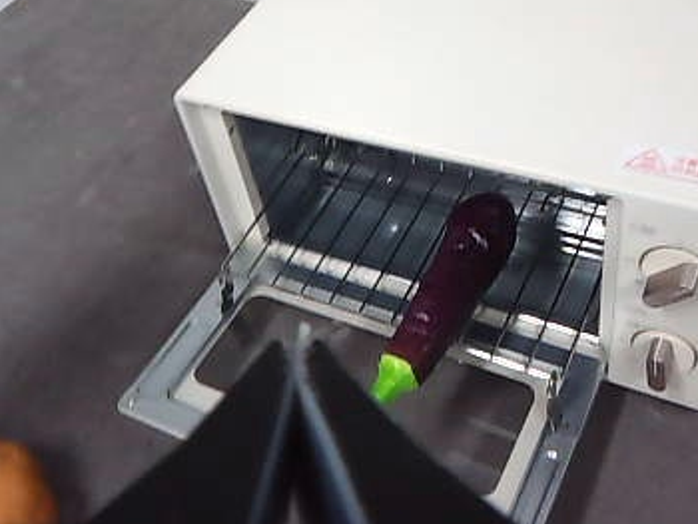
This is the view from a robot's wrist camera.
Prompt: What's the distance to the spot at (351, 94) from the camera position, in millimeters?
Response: ~565 millimeters

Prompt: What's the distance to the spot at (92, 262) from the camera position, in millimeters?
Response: ~776 millimeters

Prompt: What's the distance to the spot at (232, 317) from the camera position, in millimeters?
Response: ~690 millimeters

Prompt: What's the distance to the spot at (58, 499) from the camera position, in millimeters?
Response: ~632 millimeters

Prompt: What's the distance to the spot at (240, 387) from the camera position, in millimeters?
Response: ~111 millimeters

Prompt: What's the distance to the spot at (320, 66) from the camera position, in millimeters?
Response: ~589 millimeters

